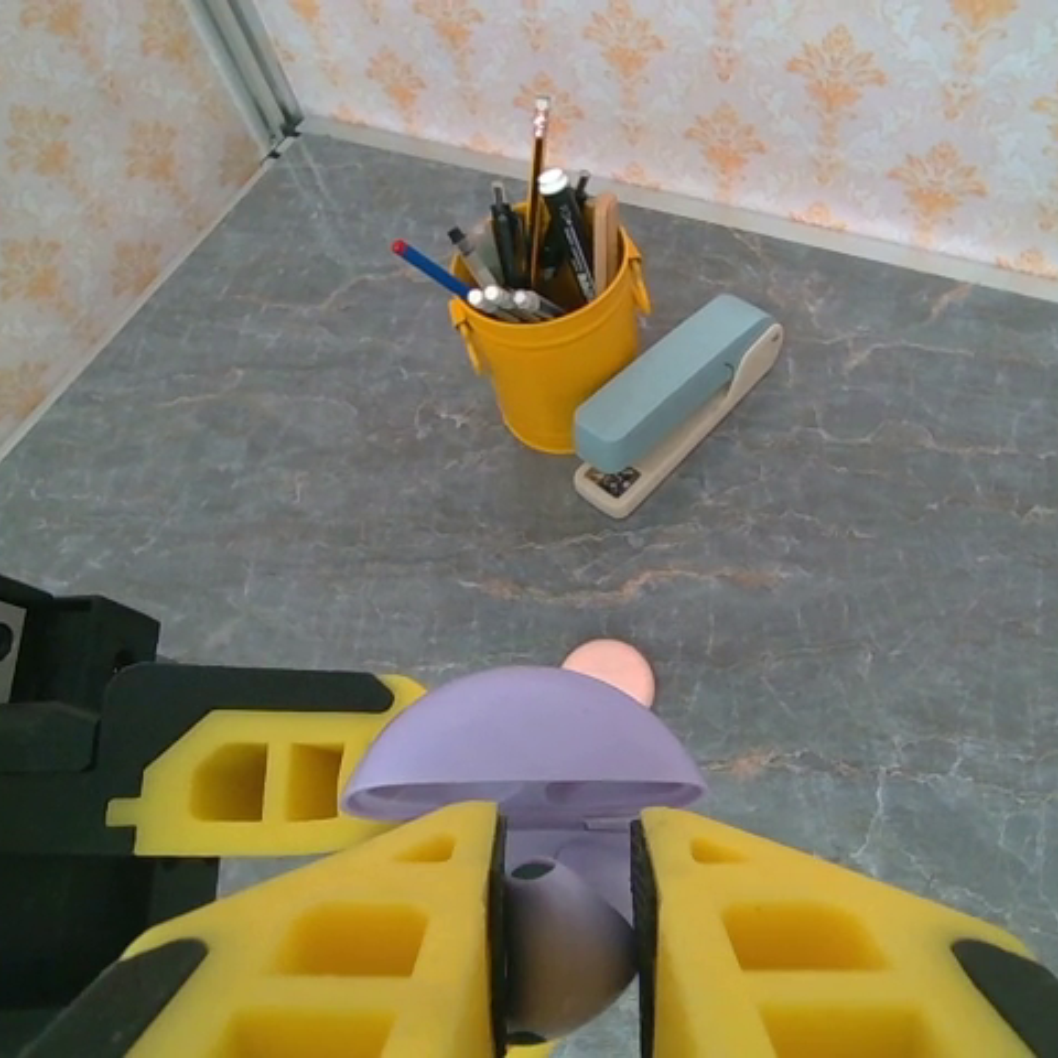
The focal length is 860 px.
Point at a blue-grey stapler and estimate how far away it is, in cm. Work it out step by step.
Location: (662, 406)
Edges: (576, 488), (756, 309)
Span in the image = √((756 - 576)² + (488 - 309)²) = 254 px
Physical span ≈ 14.6 cm
Distance from the camera = focal length × physical span / span in the image = 860 × 14.6 / 254 = 49.4 cm
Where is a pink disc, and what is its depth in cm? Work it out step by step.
Location: (607, 660)
Edges: (579, 648), (653, 683)
Span in the image = √((653 - 579)² + (683 - 648)²) = 82 px
Physical span ≈ 4.1 cm
Distance from the camera = focal length × physical span / span in the image = 860 × 4.1 / 82 = 43.0 cm
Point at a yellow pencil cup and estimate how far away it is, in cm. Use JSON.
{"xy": [549, 364], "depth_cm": 45.4}
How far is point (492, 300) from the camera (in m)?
0.382
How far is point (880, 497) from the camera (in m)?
0.479
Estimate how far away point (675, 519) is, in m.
0.492
